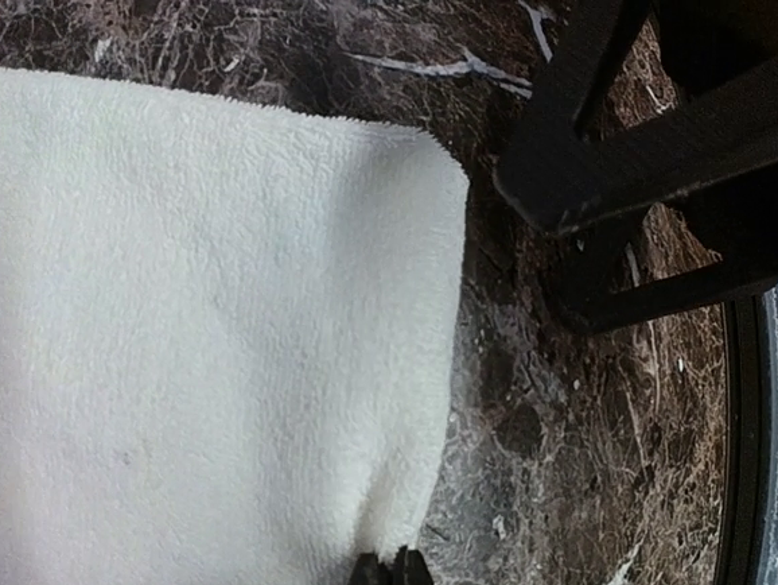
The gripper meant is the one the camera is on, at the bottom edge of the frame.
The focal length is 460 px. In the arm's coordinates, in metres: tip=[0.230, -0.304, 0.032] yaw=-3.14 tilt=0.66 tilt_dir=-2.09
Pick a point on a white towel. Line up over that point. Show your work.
White towel: at (210, 289)
Where the gripper would land: (375, 555)
Error right in the image ≈ -0.038 m
Error up in the image ≈ 0.062 m
Image right, in the arm's axes = (cos(yaw), sin(yaw)) = (cos(-3.14), sin(-3.14)) = (-1.000, -0.002)
Image up, in the arm's axes = (-sin(yaw), cos(yaw)) = (0.002, -1.000)
Move = error right * image right + error up * image up = -0.038 * (-1.000, -0.002) + 0.062 * (0.002, -1.000) = (0.038, -0.062) m
Target = tip + move = (0.230, -0.304) + (0.038, -0.062) = (0.268, -0.366) m
Length of the move = sqrt(0.038^2 + (-0.062)^2) = 0.073 m
Lined up to begin with (within 0.02 m)? 0.073 >= 0.02, so no
